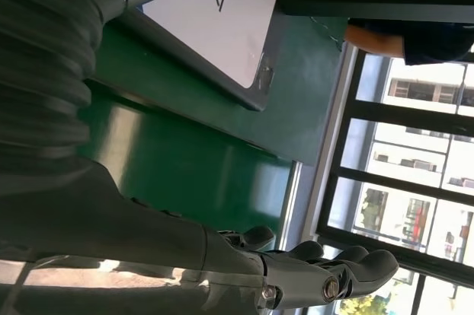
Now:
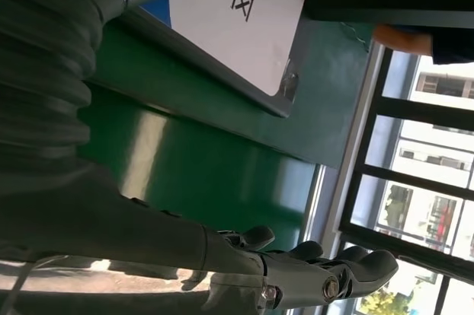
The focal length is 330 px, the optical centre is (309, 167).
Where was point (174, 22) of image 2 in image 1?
[146, 8]
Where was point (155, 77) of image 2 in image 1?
[127, 64]
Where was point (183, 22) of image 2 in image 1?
[156, 8]
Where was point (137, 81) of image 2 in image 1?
[108, 68]
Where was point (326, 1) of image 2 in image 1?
out of view
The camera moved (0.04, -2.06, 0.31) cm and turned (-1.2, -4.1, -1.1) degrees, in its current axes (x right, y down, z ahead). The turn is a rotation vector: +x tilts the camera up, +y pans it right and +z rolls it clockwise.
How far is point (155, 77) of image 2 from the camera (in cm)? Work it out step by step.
Same point in image 1: (127, 64)
Lens distortion: small
With the camera's turn undone = (127, 64) rotated by (1.2, 4.1, 1.1) degrees = (158, 57)
Shift in y = 57 - 77 = -20 px
Pixels from centre = 57 - 167 = -110 px
Depth = (focal length * move down - pixels from centre * move ahead) / shift = (330 * (-2.06) - (-110) * 0.31) / (-20) = (-679.8 - (-34.1)) / (-20) = -645.7 / (-20) = 32.3 cm
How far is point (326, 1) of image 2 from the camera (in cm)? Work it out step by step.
Same point in image 1: out of view, so can't triangulate
Depth by eye ≈ 44.2 cm
